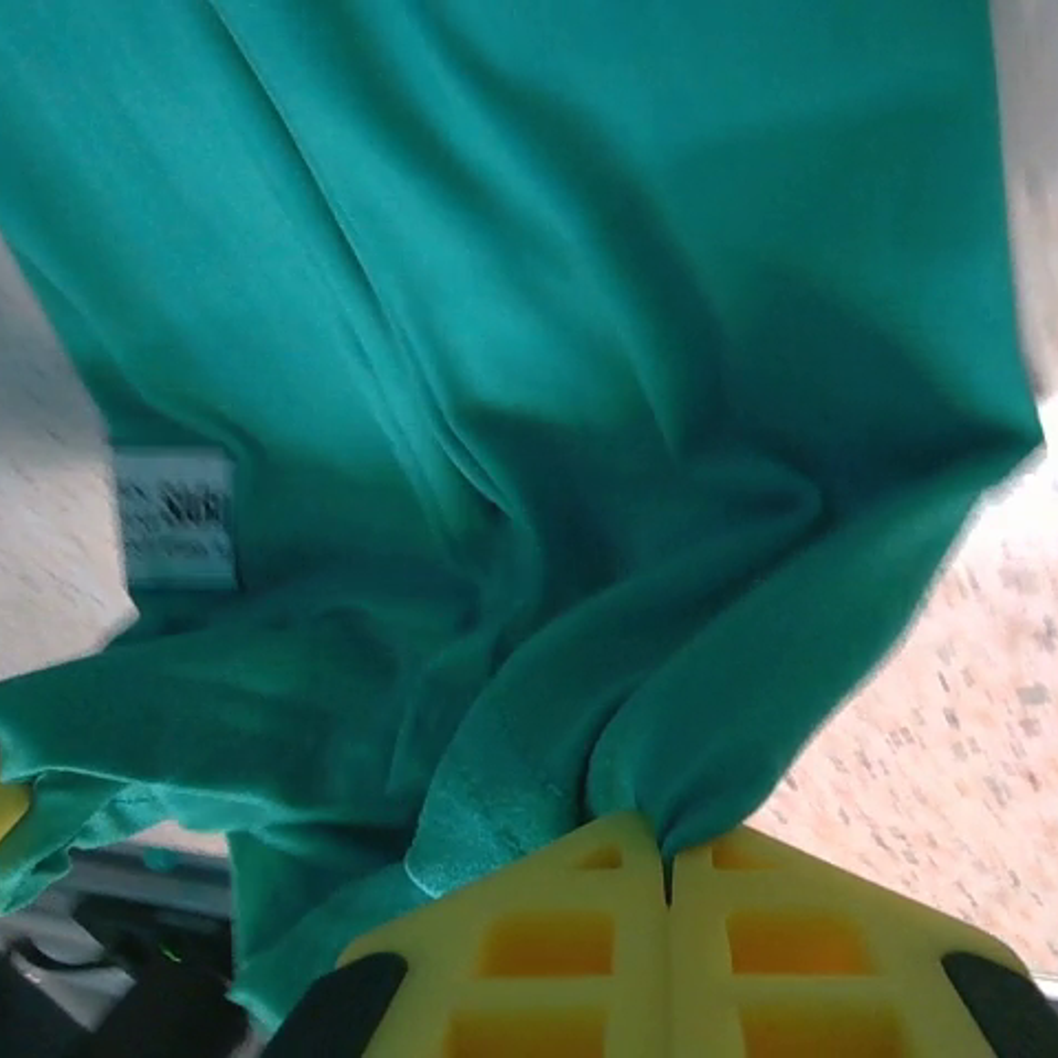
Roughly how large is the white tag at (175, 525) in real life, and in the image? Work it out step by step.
Actual span ≈ 3.4 cm
Edges: (175, 450), (175, 587)
Apparent span = 587 - 450 = 137 px
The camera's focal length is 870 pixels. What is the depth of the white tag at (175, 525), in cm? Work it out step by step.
Distance = focal length × actual span / apparent span = 870 × 3.4 / 137 = 21.6 cm
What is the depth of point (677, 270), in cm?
14.2
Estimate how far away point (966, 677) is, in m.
0.174
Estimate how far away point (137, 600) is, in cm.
21.2
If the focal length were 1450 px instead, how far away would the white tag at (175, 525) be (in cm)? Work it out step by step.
Distance = focal length × actual span / apparent span = 1450 × 3.4 / 137 = 36.0 cm
